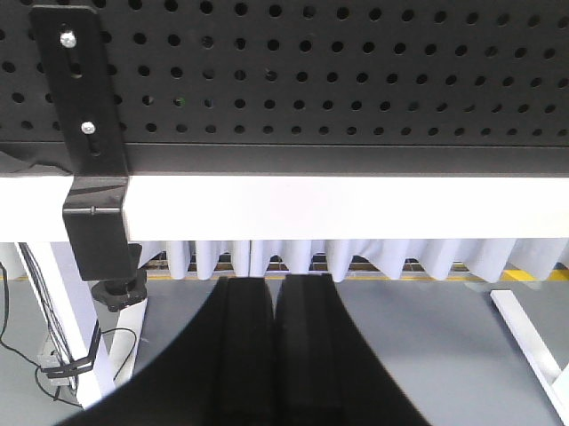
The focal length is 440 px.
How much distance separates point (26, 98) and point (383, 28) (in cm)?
19.4

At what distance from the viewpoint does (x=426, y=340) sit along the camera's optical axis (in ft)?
3.92

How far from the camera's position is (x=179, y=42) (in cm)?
22.5

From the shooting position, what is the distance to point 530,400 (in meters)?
1.07

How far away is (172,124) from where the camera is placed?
25.2 cm

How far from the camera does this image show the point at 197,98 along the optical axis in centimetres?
24.2

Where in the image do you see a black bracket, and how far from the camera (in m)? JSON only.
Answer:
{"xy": [88, 142], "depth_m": 0.251}

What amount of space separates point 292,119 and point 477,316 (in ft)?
4.03

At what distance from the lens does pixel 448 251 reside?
1.27 meters

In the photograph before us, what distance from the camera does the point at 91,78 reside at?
0.23m

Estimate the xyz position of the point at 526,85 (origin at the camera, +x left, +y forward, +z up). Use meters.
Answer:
(-0.145, 0.252, 0.062)

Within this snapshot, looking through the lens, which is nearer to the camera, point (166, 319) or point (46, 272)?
point (46, 272)

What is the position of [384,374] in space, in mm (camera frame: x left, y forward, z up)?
(-19, 77, -32)

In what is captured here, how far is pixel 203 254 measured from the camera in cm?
121.7

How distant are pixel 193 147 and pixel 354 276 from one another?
1.16 m

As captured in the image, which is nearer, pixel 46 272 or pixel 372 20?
pixel 372 20

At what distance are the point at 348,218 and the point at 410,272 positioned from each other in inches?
46.30

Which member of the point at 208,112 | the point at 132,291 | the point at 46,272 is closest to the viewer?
the point at 208,112
